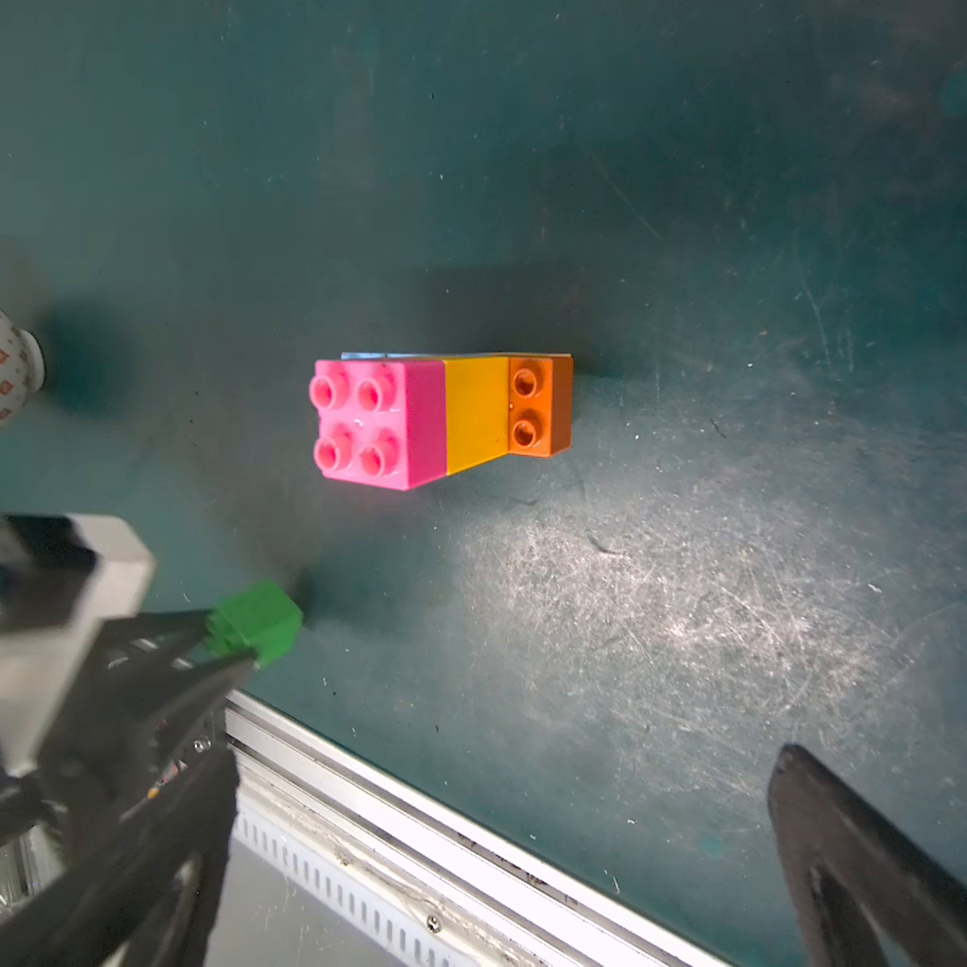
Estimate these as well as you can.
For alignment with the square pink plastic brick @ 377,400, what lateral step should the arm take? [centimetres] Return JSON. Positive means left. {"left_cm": 3.0}
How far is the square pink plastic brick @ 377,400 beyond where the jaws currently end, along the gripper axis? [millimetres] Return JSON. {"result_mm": 72}
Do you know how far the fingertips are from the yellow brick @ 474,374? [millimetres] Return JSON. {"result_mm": 110}
